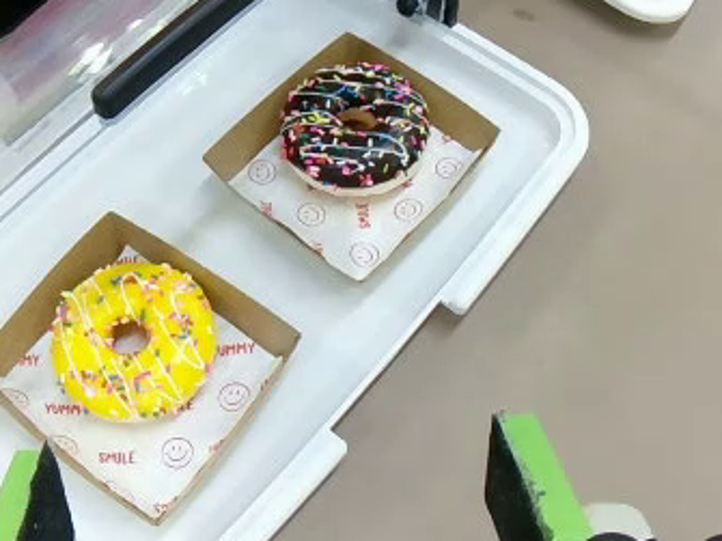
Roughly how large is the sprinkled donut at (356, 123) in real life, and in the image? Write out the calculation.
Physical size ≈ 9.1 cm
Opposite edges: (281, 128), (427, 128)
Size in the image = 427 - 281 = 146 px
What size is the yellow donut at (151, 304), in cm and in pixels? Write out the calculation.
Physical size ≈ 9.2 cm
Opposite edges: (52, 342), (216, 342)
Size in the image = 216 - 52 = 164 px
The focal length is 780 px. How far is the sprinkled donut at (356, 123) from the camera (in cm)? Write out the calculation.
Depth = focal length · physical size / size in the image = 780 · 9.1 / 146 = 48.6 cm
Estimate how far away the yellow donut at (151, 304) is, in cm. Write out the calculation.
Depth = focal length · physical size / size in the image = 780 · 9.2 / 164 = 43.8 cm
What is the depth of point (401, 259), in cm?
46.5
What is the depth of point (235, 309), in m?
0.443
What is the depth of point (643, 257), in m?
0.462
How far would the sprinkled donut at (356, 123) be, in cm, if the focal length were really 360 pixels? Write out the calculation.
Depth = focal length · physical size / size in the image = 360 · 9.1 / 146 = 22.4 cm
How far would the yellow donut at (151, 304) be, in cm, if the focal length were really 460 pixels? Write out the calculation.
Depth = focal length · physical size / size in the image = 460 · 9.2 / 164 = 25.8 cm
